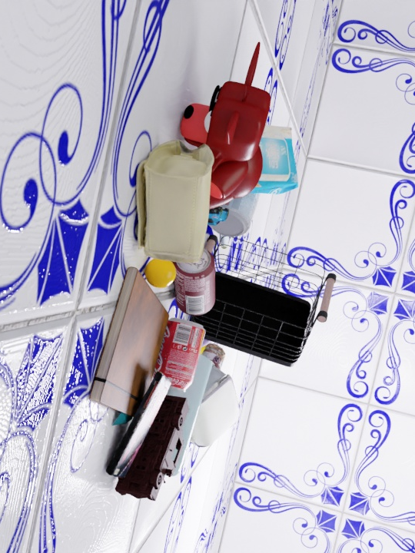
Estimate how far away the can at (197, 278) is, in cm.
108.1
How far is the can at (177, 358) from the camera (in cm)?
108.6
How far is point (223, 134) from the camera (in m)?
0.868
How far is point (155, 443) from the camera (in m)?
1.029
